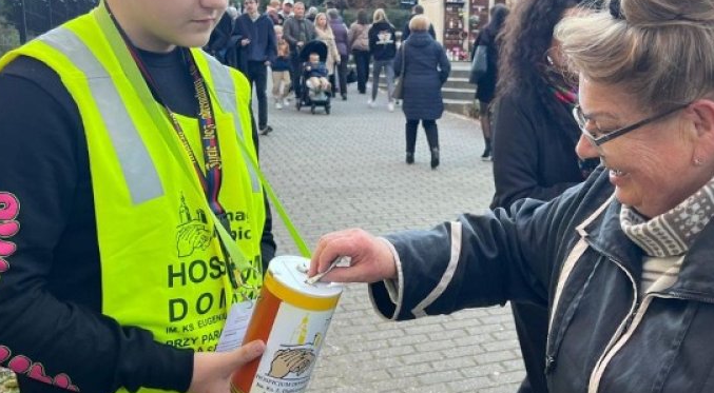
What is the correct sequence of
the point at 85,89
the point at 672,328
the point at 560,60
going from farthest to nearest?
the point at 560,60 > the point at 85,89 > the point at 672,328

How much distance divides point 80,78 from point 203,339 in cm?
62

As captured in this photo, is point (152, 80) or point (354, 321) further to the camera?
point (354, 321)

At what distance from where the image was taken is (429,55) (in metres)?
10.8

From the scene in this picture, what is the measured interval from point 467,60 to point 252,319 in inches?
813

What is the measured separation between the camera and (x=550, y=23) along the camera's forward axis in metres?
3.26

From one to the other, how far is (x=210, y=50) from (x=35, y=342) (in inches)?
453

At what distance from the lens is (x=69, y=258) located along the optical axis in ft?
5.87

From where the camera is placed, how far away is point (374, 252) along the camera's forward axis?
201cm

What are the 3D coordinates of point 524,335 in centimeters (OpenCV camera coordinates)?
(64, 53, 320)

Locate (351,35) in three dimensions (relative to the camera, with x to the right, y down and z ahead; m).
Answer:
(-0.12, -3.63, 18.87)

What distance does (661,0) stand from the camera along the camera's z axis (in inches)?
59.4

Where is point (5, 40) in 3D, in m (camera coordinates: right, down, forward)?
(-3.18, -1.42, 7.76)

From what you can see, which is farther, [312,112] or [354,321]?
[312,112]

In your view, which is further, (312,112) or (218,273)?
(312,112)

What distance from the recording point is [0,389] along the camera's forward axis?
434 cm

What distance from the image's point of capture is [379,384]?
4.59 metres

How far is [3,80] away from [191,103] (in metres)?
0.45

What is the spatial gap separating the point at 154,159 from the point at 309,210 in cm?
680

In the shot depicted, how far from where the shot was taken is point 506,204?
10.5 feet

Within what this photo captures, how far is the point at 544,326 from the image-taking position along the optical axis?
312 cm

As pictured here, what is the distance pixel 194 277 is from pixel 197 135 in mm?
336

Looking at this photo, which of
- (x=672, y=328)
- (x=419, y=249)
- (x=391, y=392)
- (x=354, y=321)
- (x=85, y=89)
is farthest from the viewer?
(x=354, y=321)
